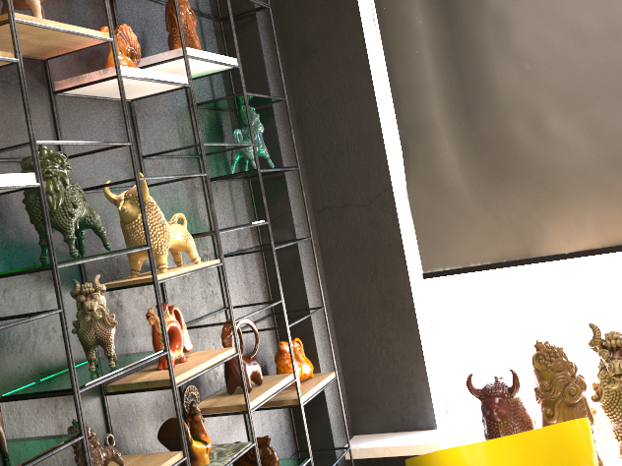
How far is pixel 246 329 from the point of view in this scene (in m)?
3.96

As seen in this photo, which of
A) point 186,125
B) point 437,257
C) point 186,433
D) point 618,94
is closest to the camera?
point 186,433

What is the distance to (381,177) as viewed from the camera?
4.36 meters

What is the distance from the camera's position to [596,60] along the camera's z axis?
3.97m

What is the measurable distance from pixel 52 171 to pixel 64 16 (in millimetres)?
812

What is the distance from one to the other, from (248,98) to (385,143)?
2.68ft

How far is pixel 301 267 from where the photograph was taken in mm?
4223

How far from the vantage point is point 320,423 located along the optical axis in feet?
14.0

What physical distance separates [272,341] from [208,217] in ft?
2.54

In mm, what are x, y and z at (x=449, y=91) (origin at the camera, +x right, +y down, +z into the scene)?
(672, -687, 4228)

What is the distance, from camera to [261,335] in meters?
4.10

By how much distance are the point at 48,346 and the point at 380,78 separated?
245 centimetres

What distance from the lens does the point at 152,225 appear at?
290 cm

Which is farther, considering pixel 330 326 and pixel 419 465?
pixel 330 326

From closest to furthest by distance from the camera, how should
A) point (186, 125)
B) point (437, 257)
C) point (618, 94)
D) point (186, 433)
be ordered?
point (186, 433), point (186, 125), point (618, 94), point (437, 257)

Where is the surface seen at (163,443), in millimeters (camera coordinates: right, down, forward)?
(-497, 711, 2968)

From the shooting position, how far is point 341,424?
4381 millimetres

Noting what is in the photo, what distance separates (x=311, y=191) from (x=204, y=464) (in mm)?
1813

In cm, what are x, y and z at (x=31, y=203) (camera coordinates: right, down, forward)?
(-80, -8, 245)

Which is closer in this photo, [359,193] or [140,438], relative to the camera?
[140,438]

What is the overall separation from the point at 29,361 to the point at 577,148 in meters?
2.63

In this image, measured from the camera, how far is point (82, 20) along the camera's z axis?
3.07 m

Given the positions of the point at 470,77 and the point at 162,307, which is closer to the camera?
the point at 162,307
